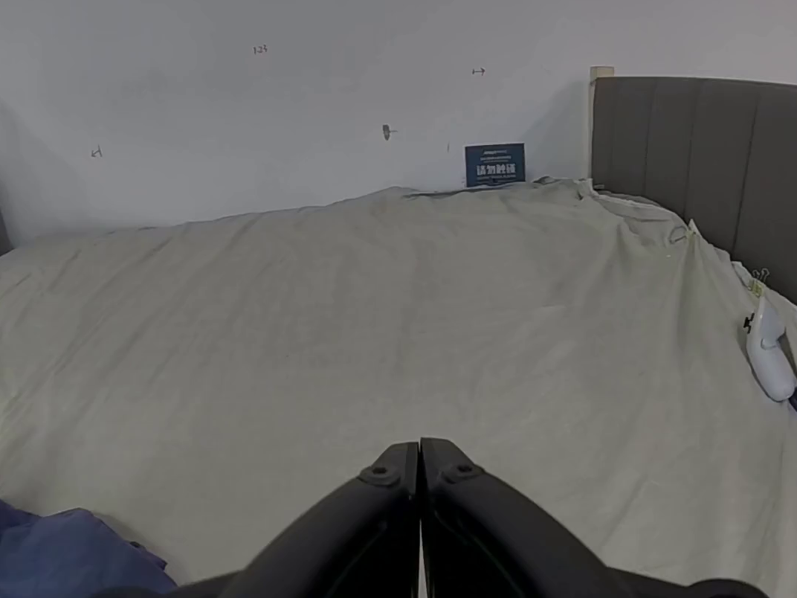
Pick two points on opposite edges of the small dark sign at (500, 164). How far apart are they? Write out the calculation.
True size ≈ 17.5 cm
Edges: (465, 166), (523, 163)
Apparent size = √((523 - 465)² + (166 - 163)²) = 58 px
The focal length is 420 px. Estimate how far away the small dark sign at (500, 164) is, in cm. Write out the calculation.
Depth = focal length × true size / apparent size = 420 × 17.5 / 58 = 126.7 cm
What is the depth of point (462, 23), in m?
1.051
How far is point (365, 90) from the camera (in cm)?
110.9
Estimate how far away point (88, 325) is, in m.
0.548
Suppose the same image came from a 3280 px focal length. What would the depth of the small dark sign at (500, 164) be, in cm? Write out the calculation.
Depth = focal length × true size / apparent size = 3280 × 17.5 / 58 = 989.7 cm
